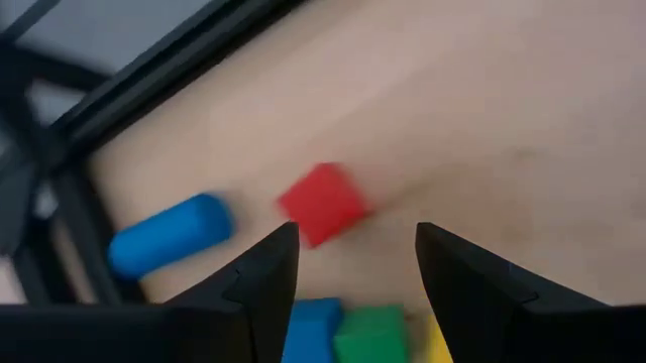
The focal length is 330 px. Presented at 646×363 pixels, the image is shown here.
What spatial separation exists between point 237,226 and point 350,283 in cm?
7.2

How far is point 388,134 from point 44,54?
0.218m

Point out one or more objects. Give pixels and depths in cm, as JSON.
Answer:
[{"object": "red cube", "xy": [323, 203], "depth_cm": 14.7}, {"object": "blue cylinder", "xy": [168, 234], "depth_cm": 17.0}, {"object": "blue cube", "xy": [312, 325], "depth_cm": 14.9}, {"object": "green cube", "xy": [373, 330], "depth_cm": 14.5}]

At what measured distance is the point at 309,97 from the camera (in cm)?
17.4

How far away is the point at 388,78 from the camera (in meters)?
0.163

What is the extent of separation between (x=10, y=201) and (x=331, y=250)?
0.204 meters

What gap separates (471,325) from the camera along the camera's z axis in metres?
0.072

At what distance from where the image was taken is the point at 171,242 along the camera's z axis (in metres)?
0.170

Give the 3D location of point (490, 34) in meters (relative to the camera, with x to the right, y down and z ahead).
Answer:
(0.076, -0.070, 0.151)

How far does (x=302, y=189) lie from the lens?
15.0cm

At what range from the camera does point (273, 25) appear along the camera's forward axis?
17.8 cm

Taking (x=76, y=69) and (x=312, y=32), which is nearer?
(x=312, y=32)

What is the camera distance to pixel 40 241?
20.7 centimetres

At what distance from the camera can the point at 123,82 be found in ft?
0.609

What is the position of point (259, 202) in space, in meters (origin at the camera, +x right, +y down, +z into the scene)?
(-0.037, 0.010, 0.184)

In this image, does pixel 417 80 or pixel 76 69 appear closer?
pixel 417 80

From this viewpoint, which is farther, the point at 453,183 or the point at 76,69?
the point at 76,69

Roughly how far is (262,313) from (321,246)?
107 millimetres
